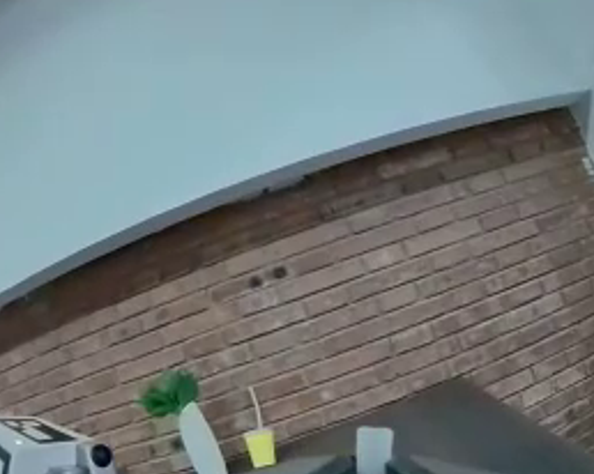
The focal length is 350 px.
the spot at pixel <282, 118> depth from viewpoint (centimetres): 89.8
distance camera to the spot at pixel <185, 194> (centimetres): 89.4
distance from camera to the spot at pixel <125, 449> (centimetres): 92.8
the spot at pixel <445, 159> camera range (centimetres): 96.2
true distance the spot at pixel <86, 258> to the spot at pixel <125, 449> (centimetres): 58.1
camera range to the spot at pixel <452, 79> (centimetres): 86.5
